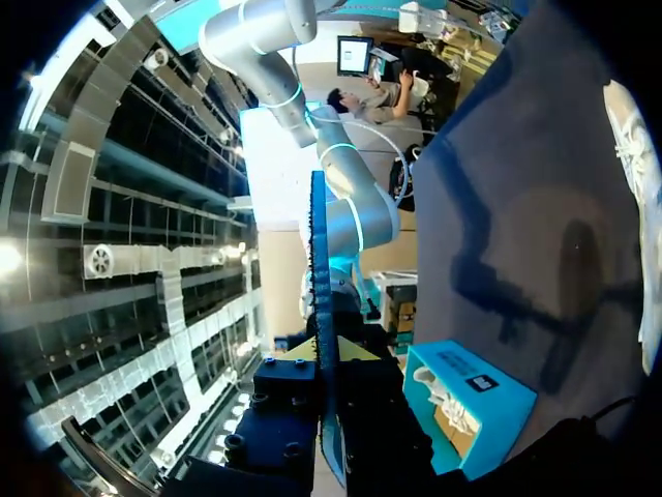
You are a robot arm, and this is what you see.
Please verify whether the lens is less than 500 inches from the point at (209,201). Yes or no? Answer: yes
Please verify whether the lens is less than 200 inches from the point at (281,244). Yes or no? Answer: yes
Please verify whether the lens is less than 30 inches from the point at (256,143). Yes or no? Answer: no
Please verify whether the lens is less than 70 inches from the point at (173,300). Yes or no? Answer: no
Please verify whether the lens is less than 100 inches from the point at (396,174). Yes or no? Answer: yes
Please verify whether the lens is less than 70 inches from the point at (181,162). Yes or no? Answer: no
